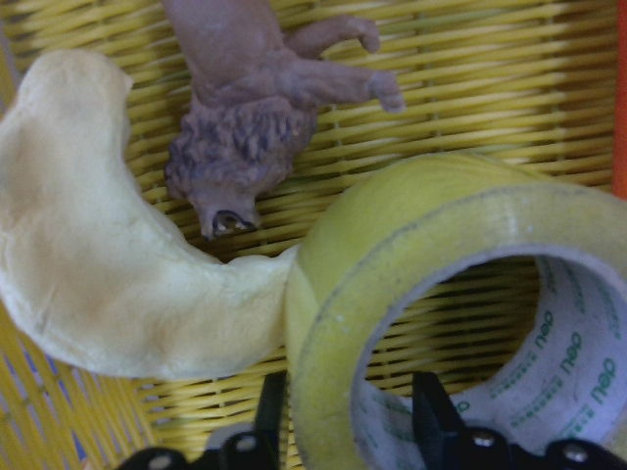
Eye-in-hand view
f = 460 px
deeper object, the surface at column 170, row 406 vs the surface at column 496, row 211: The surface at column 170, row 406.
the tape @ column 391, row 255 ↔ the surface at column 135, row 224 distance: 8 centimetres.
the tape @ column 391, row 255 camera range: 10 centimetres.
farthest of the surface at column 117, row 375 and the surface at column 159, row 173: The surface at column 159, row 173.
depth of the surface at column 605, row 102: 15 centimetres.
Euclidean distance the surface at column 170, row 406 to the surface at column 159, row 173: 10 centimetres.
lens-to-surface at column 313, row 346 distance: 11 centimetres.
